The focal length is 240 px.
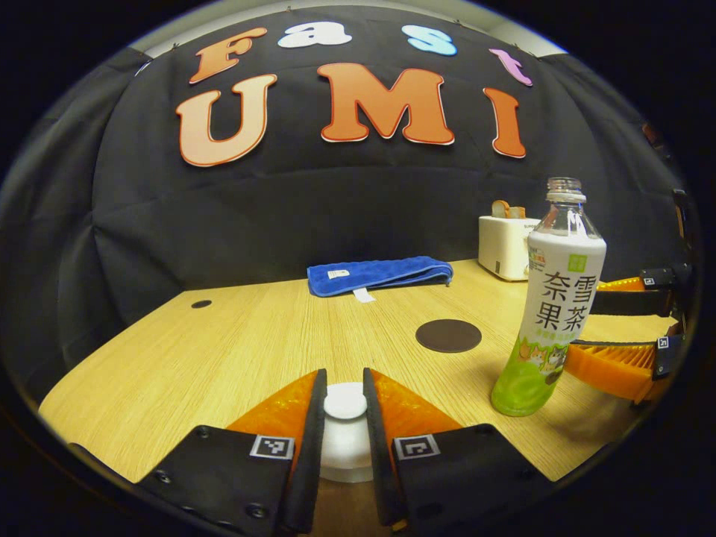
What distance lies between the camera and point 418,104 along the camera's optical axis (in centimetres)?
47.8

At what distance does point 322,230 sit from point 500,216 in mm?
461

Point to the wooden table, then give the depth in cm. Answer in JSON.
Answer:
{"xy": [221, 358], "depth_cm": 29.3}

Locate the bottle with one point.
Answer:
[550,313]

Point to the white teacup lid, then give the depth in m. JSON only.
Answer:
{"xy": [345, 406], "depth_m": 0.105}

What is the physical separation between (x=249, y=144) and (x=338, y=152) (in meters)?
0.237

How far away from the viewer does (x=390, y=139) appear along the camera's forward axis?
524 millimetres

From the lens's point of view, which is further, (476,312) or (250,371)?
(476,312)

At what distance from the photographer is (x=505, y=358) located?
24.7 centimetres

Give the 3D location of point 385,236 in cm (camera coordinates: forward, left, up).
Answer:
(62.9, -7.3, 9.8)

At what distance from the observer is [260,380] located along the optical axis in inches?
9.88

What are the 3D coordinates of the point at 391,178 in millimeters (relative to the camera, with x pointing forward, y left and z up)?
(567, -87, 260)

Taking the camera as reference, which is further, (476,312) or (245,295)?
(245,295)

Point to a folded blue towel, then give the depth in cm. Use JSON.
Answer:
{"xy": [378, 274], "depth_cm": 58.4}

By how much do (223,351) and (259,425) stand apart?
294mm

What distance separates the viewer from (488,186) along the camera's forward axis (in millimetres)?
585

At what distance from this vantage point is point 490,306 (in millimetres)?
395

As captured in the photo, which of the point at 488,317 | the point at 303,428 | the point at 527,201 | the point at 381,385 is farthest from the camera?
the point at 527,201

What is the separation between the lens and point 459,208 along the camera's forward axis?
2.024 feet

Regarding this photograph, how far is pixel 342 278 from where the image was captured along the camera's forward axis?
1.934 feet

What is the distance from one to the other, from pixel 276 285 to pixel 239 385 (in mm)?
426
